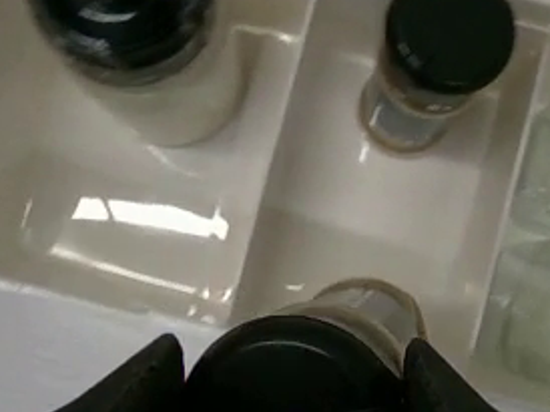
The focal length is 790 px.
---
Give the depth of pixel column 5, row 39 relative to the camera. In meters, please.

Depth: 0.303 m.

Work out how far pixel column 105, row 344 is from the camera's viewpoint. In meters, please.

I'd estimate 0.345 m.

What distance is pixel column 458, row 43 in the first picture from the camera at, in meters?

I'd estimate 0.242 m.

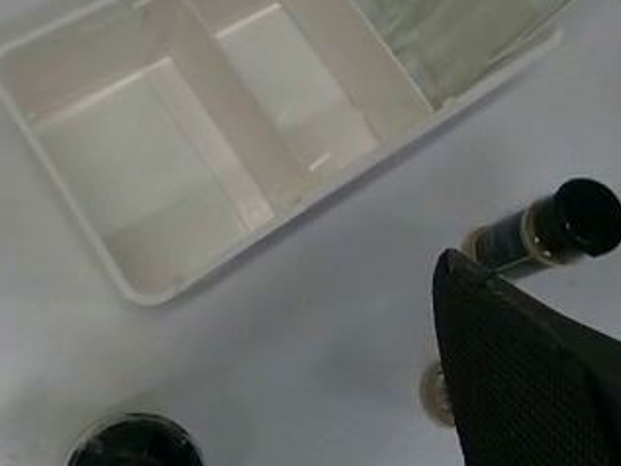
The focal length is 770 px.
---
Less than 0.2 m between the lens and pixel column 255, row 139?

No.

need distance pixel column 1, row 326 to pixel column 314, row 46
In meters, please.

I get 0.258 m.

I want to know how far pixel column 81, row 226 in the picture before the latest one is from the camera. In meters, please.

0.348 m.

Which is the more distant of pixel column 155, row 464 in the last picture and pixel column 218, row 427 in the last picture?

Pixel column 218, row 427 in the last picture is further.

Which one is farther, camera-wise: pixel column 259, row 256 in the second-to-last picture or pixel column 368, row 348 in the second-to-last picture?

Pixel column 259, row 256 in the second-to-last picture sits farther back.

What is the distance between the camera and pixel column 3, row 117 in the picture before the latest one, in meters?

That's 0.317 m.

